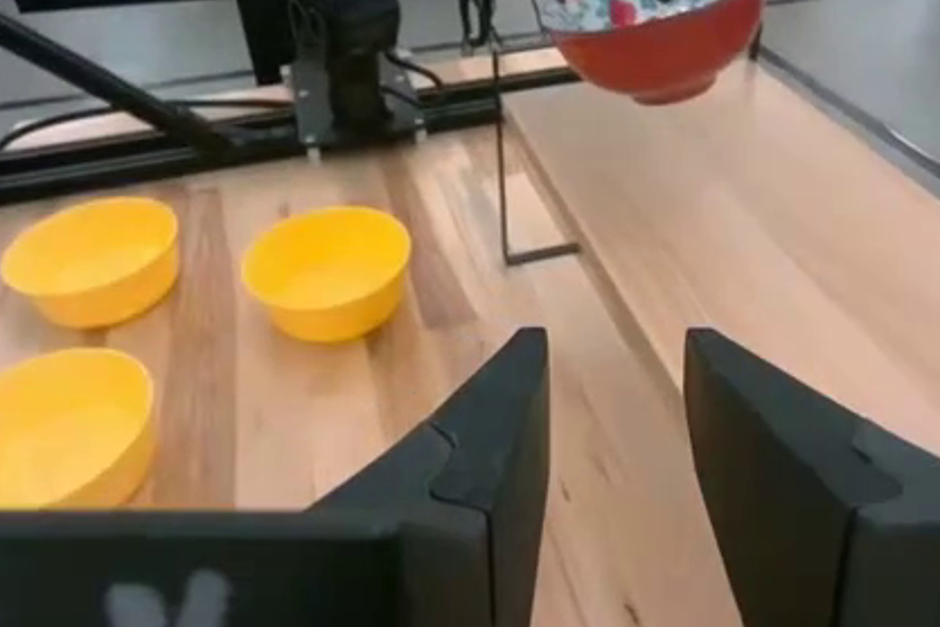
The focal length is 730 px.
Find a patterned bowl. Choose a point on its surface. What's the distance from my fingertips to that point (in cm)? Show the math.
Where the fingertips would meet: at (617, 352), depth ≈ 10.9 cm
Patterned bowl: at (650, 46), depth ≈ 34.0 cm
Ahead = object depth − fingertip depth = 34.0 − 10.9 = 23.1 cm
Right of the fingertips ≈ 3.8 cm
Down from the fingertips ≈ -10.3 cm
Straight-line distance = √(ahead² + right² + down²) = √(23.1² + 3.8² + (-10.3)²) = 25.6 cm
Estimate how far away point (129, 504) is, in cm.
41.4
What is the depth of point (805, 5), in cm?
354.9
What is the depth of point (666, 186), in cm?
40.9
